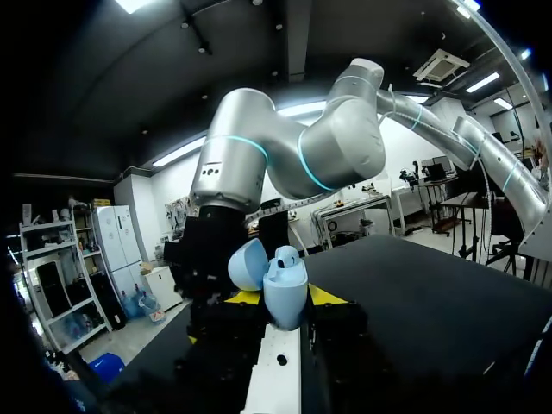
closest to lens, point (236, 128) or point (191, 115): point (236, 128)
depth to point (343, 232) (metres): 2.800
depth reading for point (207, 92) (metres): 2.351
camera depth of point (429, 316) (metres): 0.167
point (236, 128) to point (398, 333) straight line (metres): 0.340
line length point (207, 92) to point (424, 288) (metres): 3.494
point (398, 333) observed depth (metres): 0.171
